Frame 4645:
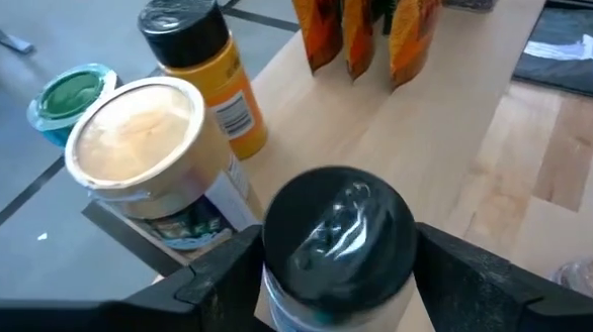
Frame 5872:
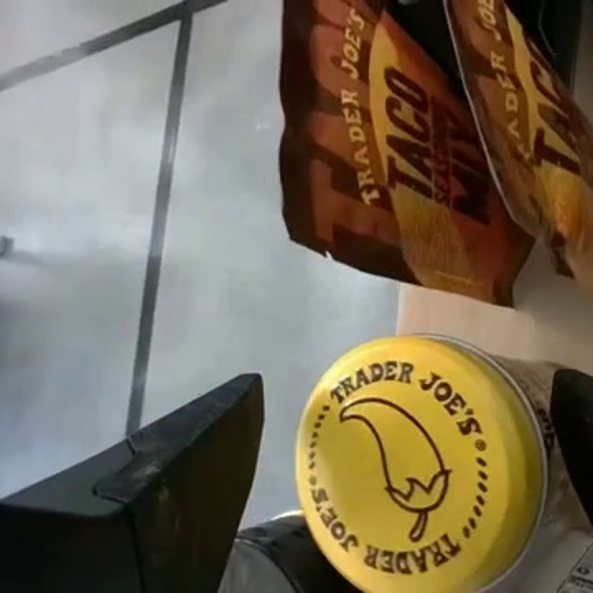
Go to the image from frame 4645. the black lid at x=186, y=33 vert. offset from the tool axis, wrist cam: up 69 millimeters
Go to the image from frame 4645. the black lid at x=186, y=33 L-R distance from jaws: left 70 millimeters
